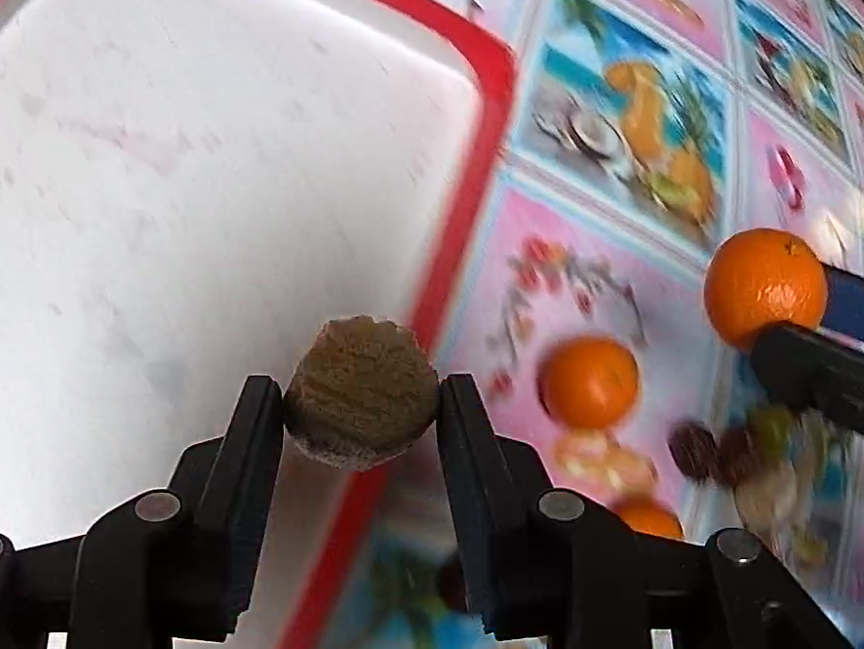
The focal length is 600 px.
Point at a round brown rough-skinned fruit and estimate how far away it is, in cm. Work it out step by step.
Location: (364, 400)
Opposite edges: (329, 465), (400, 324)
Span in pixels = sqrt((400 - 329)**2 + (465 - 324)**2) = 158 px
Physical span ~ 3.2 cm
Distance from the camera = focal length * physical span / span in pixels = 600 * 3.2 / 158 = 12.2 cm
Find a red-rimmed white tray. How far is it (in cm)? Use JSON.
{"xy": [464, 193], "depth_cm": 22.4}
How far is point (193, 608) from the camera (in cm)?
6.4
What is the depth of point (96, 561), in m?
0.06
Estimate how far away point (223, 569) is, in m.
0.07
